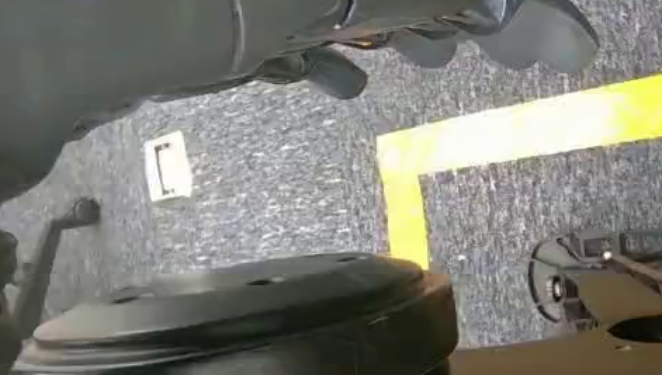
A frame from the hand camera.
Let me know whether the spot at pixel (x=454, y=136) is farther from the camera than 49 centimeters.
Yes
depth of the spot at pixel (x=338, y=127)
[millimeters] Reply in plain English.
Measured from the camera, the spot at pixel (x=338, y=127) is 846 millimeters away.
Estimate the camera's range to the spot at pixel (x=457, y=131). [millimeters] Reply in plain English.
From the viewpoint of this photo, the spot at pixel (x=457, y=131) is 709 millimeters away.
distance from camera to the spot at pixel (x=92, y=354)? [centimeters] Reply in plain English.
The depth of the spot at pixel (x=92, y=354) is 13.1 centimeters.
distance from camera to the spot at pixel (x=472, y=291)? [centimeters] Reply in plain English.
The spot at pixel (x=472, y=291) sits 70.5 centimeters from the camera.
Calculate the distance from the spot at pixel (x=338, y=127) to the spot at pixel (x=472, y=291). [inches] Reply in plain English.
The distance from the spot at pixel (x=338, y=127) to the spot at pixel (x=472, y=291) is 11.6 inches.
